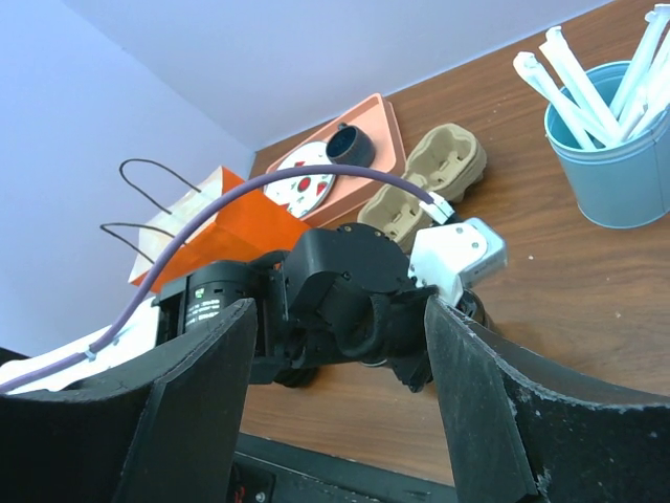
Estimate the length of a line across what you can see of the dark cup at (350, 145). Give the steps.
Physical span ~ 9.2 cm
Edges: (329, 141), (374, 150)
Span in pixels = sqrt((374 - 329)**2 + (150 - 141)**2) = 46 px
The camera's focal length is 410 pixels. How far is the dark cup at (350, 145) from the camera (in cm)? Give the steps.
Depth = focal length * physical span / span in pixels = 410 * 9.2 / 46 = 82.0 cm
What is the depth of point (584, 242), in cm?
50.0
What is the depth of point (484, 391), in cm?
8.9
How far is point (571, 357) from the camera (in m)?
0.458
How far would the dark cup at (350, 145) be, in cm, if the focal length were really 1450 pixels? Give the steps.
Depth = focal length * physical span / span in pixels = 1450 * 9.2 / 46 = 290.0 cm
